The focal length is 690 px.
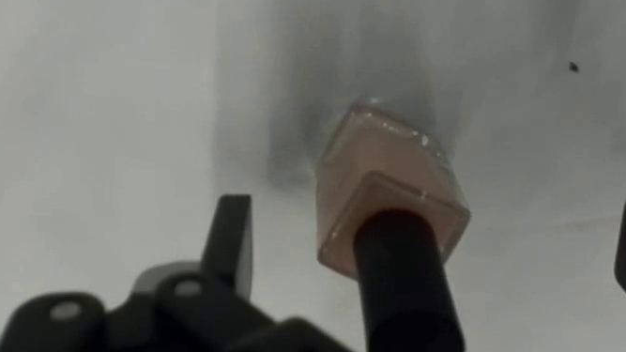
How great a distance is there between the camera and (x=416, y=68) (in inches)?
7.17

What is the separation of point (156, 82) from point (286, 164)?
4.3 cm

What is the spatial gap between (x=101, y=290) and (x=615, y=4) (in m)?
0.17

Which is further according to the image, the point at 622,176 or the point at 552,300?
the point at 552,300

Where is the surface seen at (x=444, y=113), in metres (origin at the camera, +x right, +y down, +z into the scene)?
(0.036, -0.017, 0.188)

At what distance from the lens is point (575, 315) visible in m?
0.22

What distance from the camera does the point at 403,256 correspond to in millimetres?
135

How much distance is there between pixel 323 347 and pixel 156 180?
116 millimetres

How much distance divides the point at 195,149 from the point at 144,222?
2.9 cm

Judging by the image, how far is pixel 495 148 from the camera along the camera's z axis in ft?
0.63

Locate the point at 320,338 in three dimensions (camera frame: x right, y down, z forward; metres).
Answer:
(0.001, 0.022, 0.096)

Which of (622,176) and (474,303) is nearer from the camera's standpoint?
(622,176)

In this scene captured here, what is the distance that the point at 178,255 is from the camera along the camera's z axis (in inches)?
8.28

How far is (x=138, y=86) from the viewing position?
0.606 ft

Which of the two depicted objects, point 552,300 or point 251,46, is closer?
point 251,46

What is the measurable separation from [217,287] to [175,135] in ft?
0.28

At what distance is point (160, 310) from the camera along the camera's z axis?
111mm

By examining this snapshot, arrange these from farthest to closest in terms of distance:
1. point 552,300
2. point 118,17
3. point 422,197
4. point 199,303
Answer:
point 552,300, point 118,17, point 422,197, point 199,303

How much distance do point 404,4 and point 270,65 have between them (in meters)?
0.04

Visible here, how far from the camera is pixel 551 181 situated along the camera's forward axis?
0.20 m

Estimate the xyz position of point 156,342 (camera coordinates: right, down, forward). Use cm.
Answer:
(-2.5, 2.6, 11.2)

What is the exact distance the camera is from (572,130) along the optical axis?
0.19 m

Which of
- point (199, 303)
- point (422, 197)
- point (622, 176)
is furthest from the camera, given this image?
point (622, 176)
